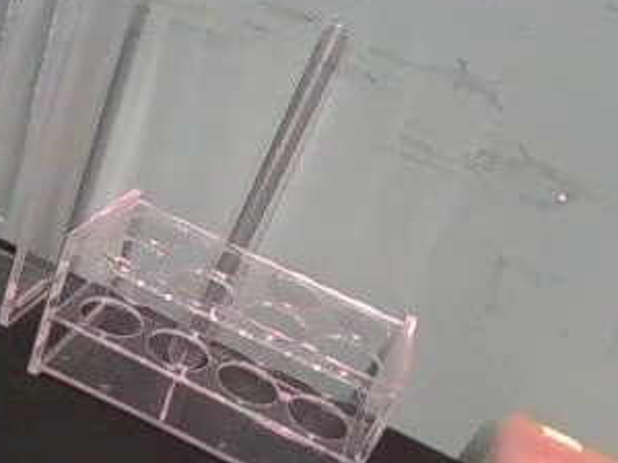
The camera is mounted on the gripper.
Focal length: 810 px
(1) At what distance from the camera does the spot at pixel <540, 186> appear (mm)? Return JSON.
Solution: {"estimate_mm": 380}
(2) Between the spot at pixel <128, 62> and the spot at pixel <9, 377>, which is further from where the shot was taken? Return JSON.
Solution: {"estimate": "spot at pixel <128, 62>"}
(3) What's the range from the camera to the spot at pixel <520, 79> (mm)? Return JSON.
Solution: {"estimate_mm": 367}
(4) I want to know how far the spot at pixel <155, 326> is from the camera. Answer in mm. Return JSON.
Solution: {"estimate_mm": 404}
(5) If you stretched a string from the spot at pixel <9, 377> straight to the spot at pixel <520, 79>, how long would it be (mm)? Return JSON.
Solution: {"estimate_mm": 261}
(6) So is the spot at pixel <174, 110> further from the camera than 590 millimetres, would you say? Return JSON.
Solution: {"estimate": false}
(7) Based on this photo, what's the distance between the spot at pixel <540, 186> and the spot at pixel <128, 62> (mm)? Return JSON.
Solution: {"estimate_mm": 206}
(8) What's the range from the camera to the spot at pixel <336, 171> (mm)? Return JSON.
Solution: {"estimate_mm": 398}
